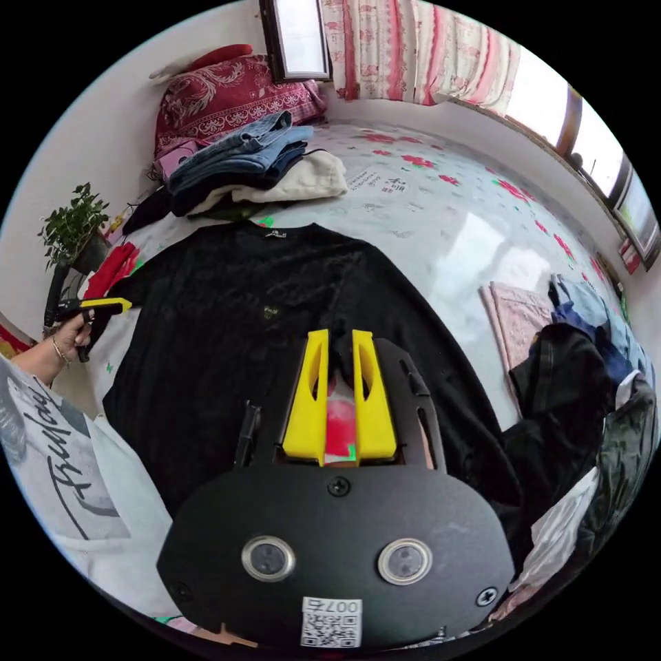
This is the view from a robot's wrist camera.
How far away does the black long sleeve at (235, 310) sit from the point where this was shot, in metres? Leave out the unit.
0.308
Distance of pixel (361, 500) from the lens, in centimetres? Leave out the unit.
4.1
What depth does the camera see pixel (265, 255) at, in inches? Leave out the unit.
14.0
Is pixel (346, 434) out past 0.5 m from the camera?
No
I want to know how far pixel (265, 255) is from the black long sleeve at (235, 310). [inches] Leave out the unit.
5.2
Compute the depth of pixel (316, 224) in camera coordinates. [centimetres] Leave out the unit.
37.4
